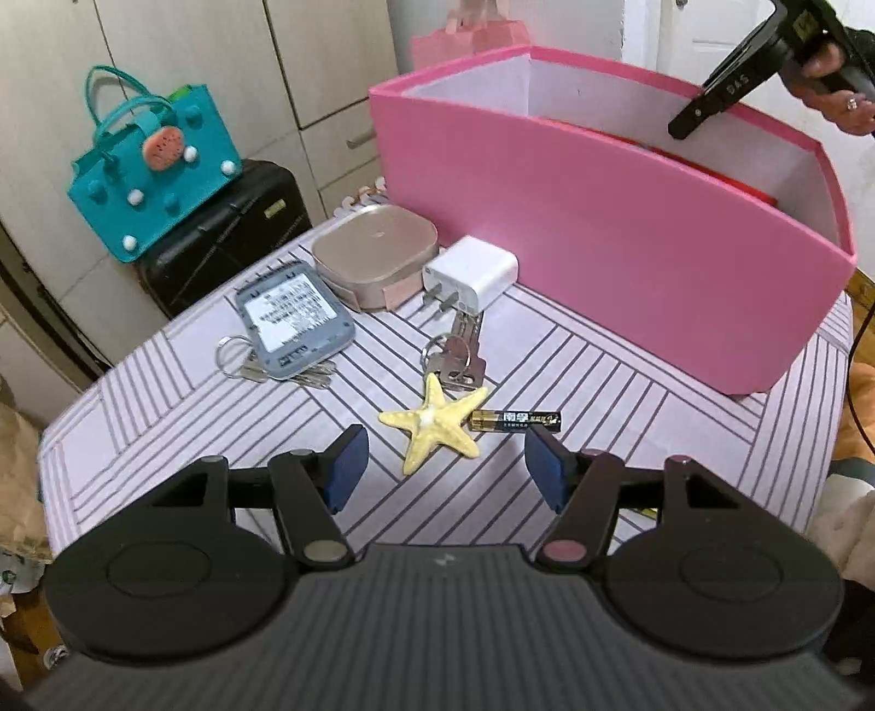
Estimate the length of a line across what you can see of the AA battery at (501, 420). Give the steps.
Actual size: about 4.8 cm
Edges: (465, 420), (561, 422)
Apparent size = sqrt((561 - 465)^2 + (422 - 420)^2) = 96 px
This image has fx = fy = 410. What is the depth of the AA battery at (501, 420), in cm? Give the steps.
Depth = focal length * actual size / apparent size = 410 * 4.8 / 96 = 20.5 cm
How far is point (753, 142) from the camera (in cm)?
24.1
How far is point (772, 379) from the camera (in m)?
0.165
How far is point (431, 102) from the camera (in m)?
0.209
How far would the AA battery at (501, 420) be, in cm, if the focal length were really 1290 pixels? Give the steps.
Depth = focal length * actual size / apparent size = 1290 * 4.8 / 96 = 64.5 cm
